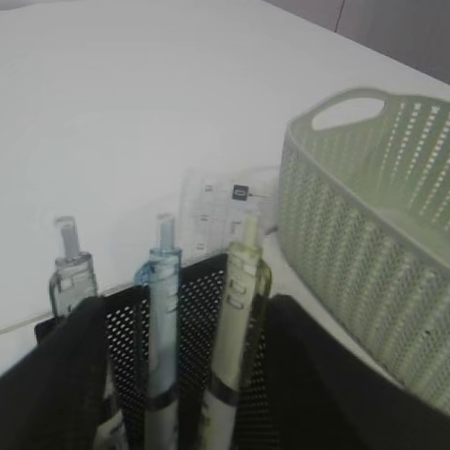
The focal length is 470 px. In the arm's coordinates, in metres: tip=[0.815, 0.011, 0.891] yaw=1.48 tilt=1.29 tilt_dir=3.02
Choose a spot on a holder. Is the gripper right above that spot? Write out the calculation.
Holder: pixel (202, 297)
Spot straight below the gripper: (167, 439)
Error right in the image ≈ 0.009 m
Error up in the image ≈ 0.037 m
Image right, in the arm's axes = (cos(yaw), sin(yaw)) = (cos(1.48), sin(1.48)) = (0.091, 0.996)
Image up, in the arm's axes = (-sin(yaw), cos(yaw)) = (-0.996, 0.091)
Move = error right * image right + error up * image up = 0.009 * (0.091, 0.996) + 0.037 * (-0.996, 0.091) = (-0.036, 0.012) m
Target = tip + move = (0.815, 0.011) + (-0.036, 0.012) = (0.779, 0.023) m
Length of the move = sqrt((-0.036)^2 + 0.012^2) = 0.038 m
Lined up (within 0.02 m)? 0.038 >= 0.02, so no
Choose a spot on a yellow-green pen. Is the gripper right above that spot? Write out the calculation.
Yellow-green pen: pixel (243, 289)
Spot straight below the gripper: (167, 439)
Error right in the image ≈ 0.019 m
Error up in the image ≈ 0.024 m
Image right, in the arm's axes = (cos(yaw), sin(yaw)) = (cos(1.48), sin(1.48)) = (0.091, 0.996)
Image up, in the arm's axes = (-sin(yaw), cos(yaw)) = (-0.996, 0.091)
Move = error right * image right + error up * image up = 0.019 * (0.091, 0.996) + 0.024 * (-0.996, 0.091) = (-0.022, 0.021) m
Target = tip + move = (0.815, 0.011) + (-0.022, 0.021) = (0.793, 0.032) m
Length of the move = sqrt((-0.022)^2 + 0.021^2) = 0.030 m
Lined up (within 0.02 m)? 0.030 >= 0.02, so no
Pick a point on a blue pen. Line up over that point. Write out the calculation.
Blue pen: pixel (163, 306)
Spot straight below the gripper: (167, 439)
Error right in the image ≈ -0.005 m
Error up in the image ≈ 0.025 m
Image right, in the arm's axes = (cos(yaw), sin(yaw)) = (cos(1.48), sin(1.48)) = (0.091, 0.996)
Image up, in the arm's axes = (-sin(yaw), cos(yaw)) = (-0.996, 0.091)
Move = error right * image right + error up * image up = -0.005 * (0.091, 0.996) + 0.025 * (-0.996, 0.091) = (-0.025, -0.003) m
Target = tip + move = (0.815, 0.011) + (-0.025, -0.003) = (0.790, 0.008) m
Length of the move = sqrt((-0.025)^2 + (-0.003)^2) = 0.025 m
Lined up to begin with (within 0.02 m)? 0.025 >= 0.02, so no
